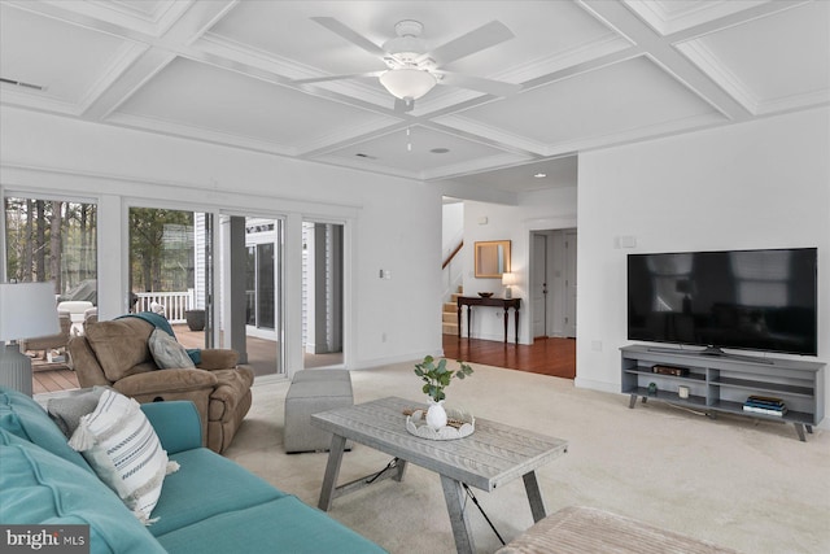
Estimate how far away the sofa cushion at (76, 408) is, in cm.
181.1
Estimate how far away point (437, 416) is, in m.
2.387
